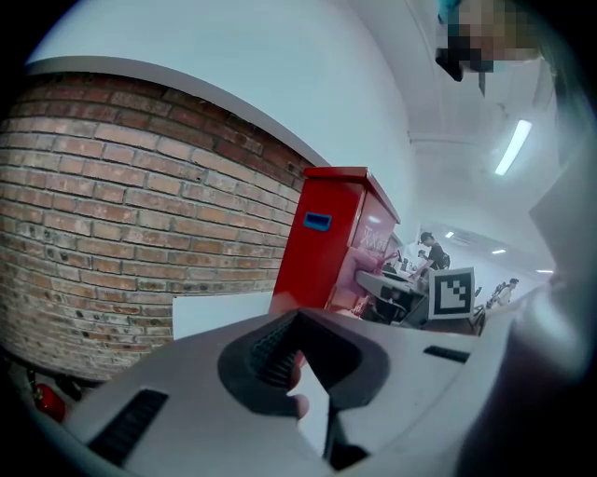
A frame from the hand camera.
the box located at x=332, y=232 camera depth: 0.294 m
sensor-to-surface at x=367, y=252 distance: 0.350 m
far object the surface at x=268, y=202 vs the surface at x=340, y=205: the surface at x=268, y=202
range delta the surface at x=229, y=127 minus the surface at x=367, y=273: 0.165 m
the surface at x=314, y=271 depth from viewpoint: 0.315 m
